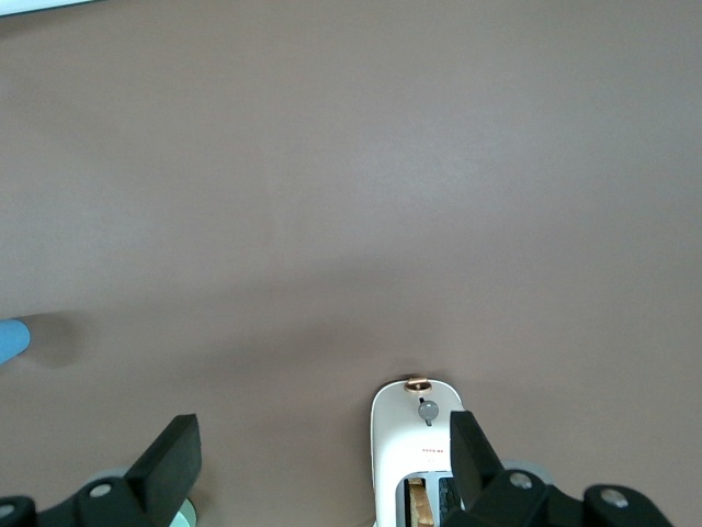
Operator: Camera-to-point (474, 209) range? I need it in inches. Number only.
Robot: 24
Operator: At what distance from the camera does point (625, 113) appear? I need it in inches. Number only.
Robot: 23
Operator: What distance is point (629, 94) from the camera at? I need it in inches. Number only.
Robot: 23
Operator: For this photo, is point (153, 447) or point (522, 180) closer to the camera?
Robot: point (153, 447)
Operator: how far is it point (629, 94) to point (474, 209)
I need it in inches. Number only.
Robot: 10
